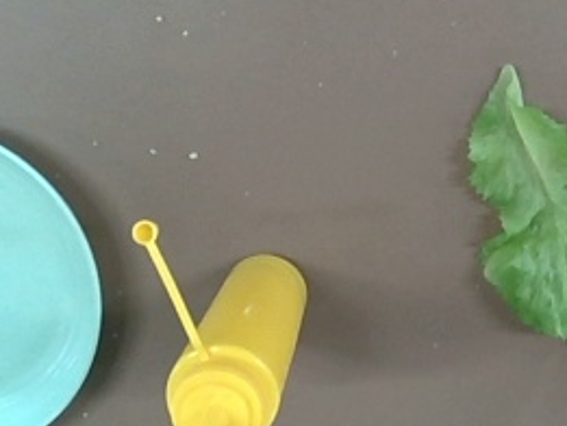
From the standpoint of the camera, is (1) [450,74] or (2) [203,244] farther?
(2) [203,244]

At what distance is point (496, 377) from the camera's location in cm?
49.2

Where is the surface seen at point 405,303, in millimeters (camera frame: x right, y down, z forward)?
(71, 52, 488)

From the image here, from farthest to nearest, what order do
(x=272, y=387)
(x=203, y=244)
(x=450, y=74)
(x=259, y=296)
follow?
1. (x=203, y=244)
2. (x=450, y=74)
3. (x=259, y=296)
4. (x=272, y=387)

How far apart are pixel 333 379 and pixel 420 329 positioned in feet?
0.197

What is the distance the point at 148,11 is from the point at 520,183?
22.4 centimetres

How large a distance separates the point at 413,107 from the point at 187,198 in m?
0.138

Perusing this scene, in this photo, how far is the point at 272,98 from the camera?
0.469 metres

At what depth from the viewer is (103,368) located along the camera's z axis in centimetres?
51.8

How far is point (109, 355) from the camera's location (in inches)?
20.32

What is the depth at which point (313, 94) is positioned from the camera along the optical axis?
0.465 metres

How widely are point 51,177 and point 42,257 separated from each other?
46mm

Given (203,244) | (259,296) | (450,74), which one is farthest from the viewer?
(203,244)

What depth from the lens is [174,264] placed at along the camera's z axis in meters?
0.498

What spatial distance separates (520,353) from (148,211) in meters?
0.231

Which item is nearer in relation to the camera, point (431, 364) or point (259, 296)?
point (259, 296)

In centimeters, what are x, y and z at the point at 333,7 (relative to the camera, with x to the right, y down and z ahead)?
(2.8, -11.1, 45.3)

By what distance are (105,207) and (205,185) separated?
0.059 metres

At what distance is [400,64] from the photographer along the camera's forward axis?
45.6cm

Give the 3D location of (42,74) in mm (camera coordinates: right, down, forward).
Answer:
(-131, -76, 480)

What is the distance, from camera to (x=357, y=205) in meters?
0.478

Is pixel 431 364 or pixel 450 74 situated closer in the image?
pixel 450 74

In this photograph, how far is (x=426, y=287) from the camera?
484 mm
